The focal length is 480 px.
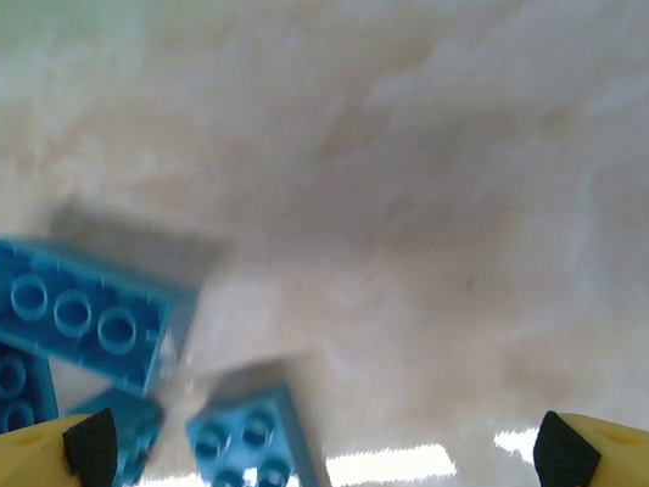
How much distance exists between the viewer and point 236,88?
0.542ft

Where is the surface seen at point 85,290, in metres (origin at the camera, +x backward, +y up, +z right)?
(-0.153, -0.015, -0.077)

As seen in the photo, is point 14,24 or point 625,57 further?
point 14,24

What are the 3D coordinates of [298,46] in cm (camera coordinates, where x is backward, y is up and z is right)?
(-16.2, 6.6, -0.9)

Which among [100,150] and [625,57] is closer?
[625,57]

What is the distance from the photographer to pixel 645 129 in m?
0.150

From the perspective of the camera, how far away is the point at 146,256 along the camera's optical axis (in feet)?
0.558

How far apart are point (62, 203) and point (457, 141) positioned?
0.463 ft

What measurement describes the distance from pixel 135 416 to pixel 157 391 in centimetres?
1.2

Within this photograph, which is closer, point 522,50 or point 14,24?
point 522,50

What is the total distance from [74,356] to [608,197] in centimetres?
17.7

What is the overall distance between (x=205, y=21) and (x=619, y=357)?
17.7 cm

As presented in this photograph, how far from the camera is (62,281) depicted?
0.154 metres

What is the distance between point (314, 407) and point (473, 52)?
5.07 inches

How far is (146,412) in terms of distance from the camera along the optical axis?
0.538 feet

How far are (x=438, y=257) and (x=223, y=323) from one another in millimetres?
77

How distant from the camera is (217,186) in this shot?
167 mm

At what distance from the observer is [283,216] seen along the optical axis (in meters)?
0.164

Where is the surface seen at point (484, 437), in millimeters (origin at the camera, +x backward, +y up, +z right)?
(-157, -65, 53)

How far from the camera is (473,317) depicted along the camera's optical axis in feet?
0.515

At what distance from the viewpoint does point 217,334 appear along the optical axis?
0.550 ft
